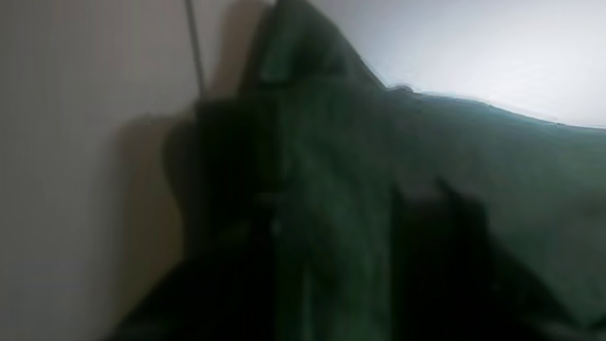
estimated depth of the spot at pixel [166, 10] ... 15.7 cm
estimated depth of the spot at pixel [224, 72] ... 16.3 cm
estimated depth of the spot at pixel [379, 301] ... 14.0 cm
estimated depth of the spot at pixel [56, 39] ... 13.8 cm
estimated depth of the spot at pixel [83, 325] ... 12.4 cm
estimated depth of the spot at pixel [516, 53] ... 26.4 cm
